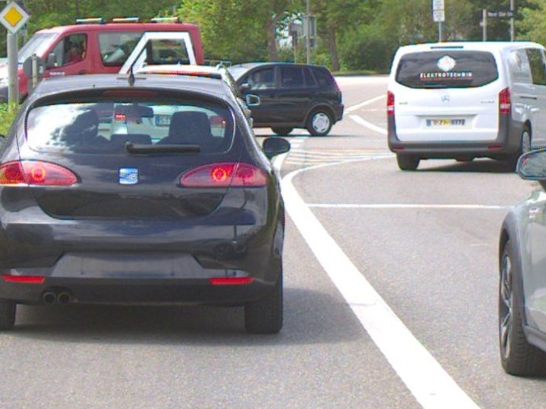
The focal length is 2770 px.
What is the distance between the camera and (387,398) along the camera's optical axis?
12.8 m

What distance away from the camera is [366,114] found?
5730 cm

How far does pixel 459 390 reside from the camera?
13252 millimetres

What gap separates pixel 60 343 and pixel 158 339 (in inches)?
23.5

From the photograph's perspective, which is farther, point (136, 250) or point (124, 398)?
point (136, 250)

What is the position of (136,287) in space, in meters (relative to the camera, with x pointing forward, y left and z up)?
(14.49, 0.72, -0.43)

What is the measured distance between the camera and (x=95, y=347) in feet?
48.8

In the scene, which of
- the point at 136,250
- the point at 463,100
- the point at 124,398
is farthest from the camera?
the point at 463,100

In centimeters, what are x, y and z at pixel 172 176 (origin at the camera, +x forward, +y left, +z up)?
(1467, 53, 15)

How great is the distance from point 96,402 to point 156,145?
3014 mm

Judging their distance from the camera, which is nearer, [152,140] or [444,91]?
[152,140]

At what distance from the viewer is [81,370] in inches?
542

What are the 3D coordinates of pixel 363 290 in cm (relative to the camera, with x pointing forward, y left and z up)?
(1887, -61, -58)

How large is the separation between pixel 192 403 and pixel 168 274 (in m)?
2.16

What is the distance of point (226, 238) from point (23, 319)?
1.22m

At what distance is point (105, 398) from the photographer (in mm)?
12587

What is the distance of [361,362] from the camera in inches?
566

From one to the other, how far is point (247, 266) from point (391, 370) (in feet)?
3.84

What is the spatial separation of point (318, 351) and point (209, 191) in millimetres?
1070

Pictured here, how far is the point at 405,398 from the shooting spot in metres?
12.8

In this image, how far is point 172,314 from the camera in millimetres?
14820

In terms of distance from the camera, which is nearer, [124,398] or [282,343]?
[124,398]

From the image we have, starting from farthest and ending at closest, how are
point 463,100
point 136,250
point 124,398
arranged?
point 463,100 > point 136,250 > point 124,398
